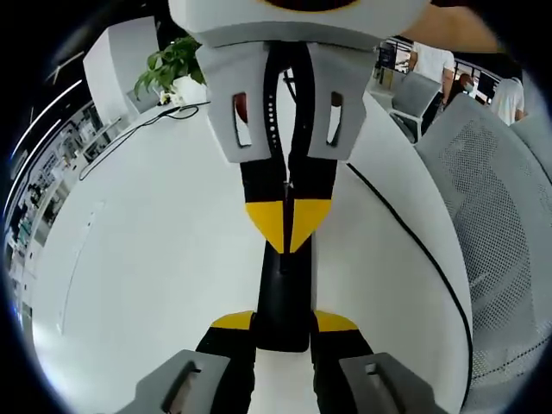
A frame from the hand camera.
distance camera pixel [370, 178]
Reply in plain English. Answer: The estimated depth of pixel [370, 178] from the camera is 20.5 cm.
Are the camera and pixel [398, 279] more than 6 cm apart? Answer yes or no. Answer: yes
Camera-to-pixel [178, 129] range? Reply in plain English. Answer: The distance from the camera to pixel [178, 129] comes out to 36.0 cm.
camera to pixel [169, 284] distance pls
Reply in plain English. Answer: The range from the camera to pixel [169, 284] is 14.4 cm.
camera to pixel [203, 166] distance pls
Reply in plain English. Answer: Relative to the camera, pixel [203, 166] sits at a depth of 24.5 cm.
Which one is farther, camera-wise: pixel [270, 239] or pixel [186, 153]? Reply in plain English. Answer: From the camera's viewpoint, the farther of pixel [270, 239] and pixel [186, 153] is pixel [186, 153].
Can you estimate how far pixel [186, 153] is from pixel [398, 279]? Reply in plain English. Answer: The real-world distance between pixel [398, 279] and pixel [186, 153] is approximately 35.4 cm.
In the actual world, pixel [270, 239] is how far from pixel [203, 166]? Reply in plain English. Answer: The vector from pixel [270, 239] to pixel [203, 166] has a length of 19.3 cm.
